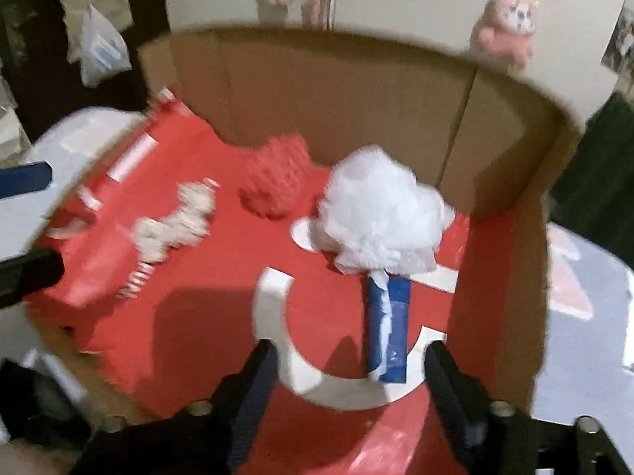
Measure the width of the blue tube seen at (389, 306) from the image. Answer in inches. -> 1.0in.
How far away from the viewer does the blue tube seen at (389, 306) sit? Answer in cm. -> 20.1cm.
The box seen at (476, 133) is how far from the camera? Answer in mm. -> 203mm.
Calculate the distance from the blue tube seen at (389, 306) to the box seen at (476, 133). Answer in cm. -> 14.2cm.
